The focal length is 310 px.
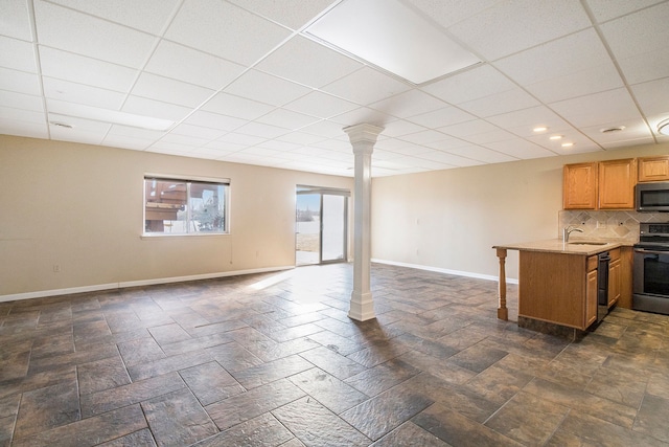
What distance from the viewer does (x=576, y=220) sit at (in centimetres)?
561

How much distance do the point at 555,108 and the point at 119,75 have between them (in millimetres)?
4265

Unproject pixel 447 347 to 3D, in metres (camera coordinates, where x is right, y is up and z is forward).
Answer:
(1.18, -1.28, 3.22)

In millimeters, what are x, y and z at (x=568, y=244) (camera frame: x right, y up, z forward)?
(3316, -297, 4406)

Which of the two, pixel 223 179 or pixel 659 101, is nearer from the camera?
pixel 659 101

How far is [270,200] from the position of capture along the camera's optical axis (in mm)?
7590

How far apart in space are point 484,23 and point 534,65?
81cm

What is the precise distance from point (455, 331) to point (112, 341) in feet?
12.5

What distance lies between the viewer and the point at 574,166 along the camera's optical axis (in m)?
5.37

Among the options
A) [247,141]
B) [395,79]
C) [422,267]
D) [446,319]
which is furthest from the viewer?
[422,267]

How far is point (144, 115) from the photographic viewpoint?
3.77 meters

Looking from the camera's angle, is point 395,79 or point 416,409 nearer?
point 416,409

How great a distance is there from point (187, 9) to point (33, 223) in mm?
5193

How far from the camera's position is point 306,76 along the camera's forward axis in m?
2.67

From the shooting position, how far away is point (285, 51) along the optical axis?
7.48ft

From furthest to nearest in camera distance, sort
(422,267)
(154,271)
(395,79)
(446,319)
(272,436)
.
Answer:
(422,267)
(154,271)
(446,319)
(395,79)
(272,436)

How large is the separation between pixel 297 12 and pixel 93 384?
3110mm

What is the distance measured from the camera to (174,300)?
4871 mm

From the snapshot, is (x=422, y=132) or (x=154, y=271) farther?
(x=154, y=271)

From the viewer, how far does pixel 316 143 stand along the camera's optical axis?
508 cm

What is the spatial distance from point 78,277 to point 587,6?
7162 mm

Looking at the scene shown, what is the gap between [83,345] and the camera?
318 cm

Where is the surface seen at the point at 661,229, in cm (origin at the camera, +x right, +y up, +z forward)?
(494, -9, 469)
